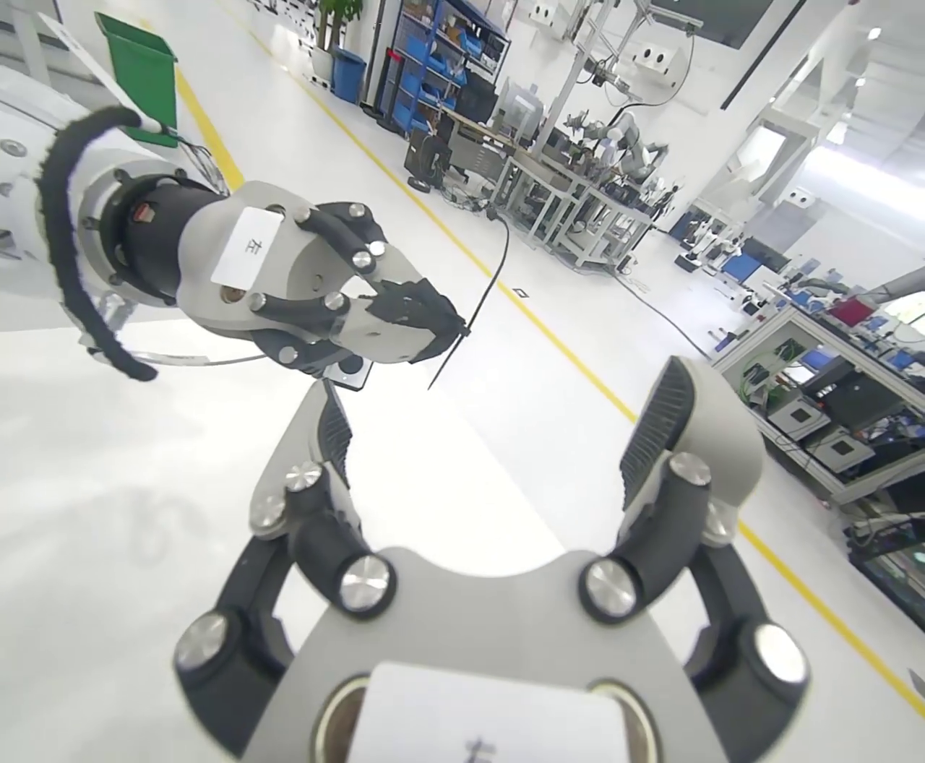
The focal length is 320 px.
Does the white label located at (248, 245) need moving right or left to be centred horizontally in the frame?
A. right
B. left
A. right
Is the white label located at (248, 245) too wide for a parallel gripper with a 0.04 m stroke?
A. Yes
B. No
B. No
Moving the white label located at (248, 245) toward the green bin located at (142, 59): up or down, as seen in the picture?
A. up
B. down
A. up
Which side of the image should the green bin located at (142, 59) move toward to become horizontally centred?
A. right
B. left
A. right
